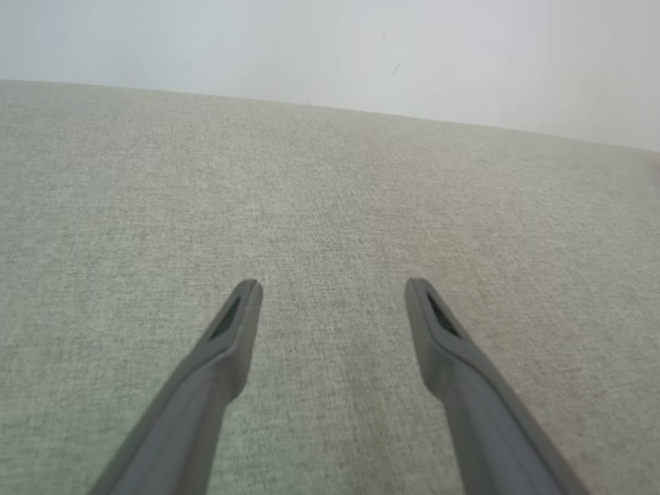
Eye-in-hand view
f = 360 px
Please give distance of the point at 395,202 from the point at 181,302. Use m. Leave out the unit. 0.124
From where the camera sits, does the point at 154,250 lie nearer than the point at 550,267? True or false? True.
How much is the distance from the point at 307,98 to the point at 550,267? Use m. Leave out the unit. 0.441
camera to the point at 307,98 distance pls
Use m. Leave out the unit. 0.533
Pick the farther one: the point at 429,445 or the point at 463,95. point at 463,95
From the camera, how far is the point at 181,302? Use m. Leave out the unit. 0.128
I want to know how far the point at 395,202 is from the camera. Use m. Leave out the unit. 0.201
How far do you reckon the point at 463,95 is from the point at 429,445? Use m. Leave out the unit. 0.594
